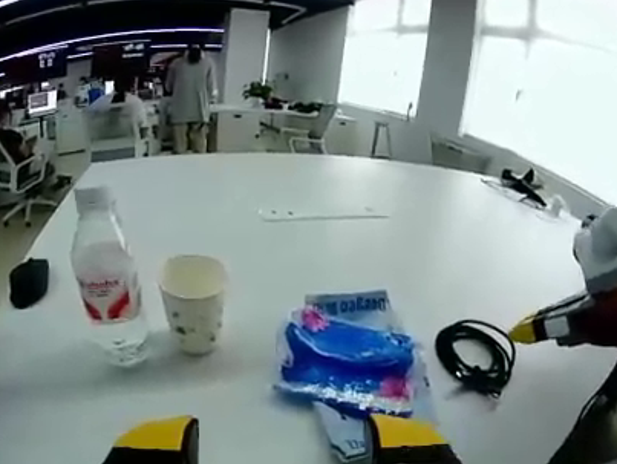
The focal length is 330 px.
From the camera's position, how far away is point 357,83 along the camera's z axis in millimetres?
4439

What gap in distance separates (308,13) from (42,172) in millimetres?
5485

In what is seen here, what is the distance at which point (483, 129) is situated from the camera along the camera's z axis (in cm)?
268.7

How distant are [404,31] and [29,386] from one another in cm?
454.7

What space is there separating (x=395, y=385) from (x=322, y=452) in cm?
9.5

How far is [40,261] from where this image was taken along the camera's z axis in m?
0.347

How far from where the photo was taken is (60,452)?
0.507 feet

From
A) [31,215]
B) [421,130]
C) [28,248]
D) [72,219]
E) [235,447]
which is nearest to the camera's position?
[235,447]

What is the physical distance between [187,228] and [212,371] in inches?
12.59

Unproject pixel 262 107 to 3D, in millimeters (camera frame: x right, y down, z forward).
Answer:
(-483, -1394, 3393)

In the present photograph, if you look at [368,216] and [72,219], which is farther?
[368,216]

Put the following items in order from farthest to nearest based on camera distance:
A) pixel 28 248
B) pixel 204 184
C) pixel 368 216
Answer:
pixel 28 248, pixel 204 184, pixel 368 216

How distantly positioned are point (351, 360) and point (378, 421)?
0.187 metres

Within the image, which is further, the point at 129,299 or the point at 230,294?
the point at 230,294

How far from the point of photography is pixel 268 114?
337.8 cm

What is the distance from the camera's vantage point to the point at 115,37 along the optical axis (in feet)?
14.962

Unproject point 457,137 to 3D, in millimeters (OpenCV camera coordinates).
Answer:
(1499, -994, 2931)

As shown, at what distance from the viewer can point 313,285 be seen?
0.434 m

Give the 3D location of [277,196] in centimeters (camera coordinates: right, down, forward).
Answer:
(-7.0, -8.2, 74.4)

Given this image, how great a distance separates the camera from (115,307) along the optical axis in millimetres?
222

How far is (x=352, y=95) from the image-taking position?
179.32 inches

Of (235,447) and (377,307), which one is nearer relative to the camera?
(235,447)

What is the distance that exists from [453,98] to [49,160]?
12.884ft
